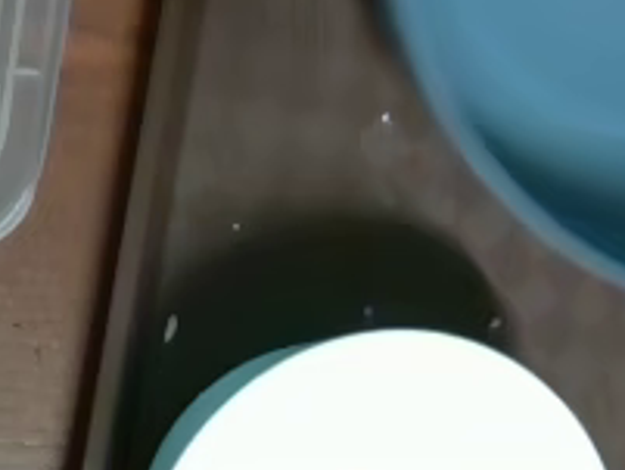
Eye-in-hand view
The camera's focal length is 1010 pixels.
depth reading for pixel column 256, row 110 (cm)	27.5
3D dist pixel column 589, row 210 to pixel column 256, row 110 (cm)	9.6
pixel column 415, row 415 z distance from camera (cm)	27.5
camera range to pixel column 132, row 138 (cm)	26.3
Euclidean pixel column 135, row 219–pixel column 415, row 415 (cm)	8.8
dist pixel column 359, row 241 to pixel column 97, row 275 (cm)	7.3
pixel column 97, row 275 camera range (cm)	26.1
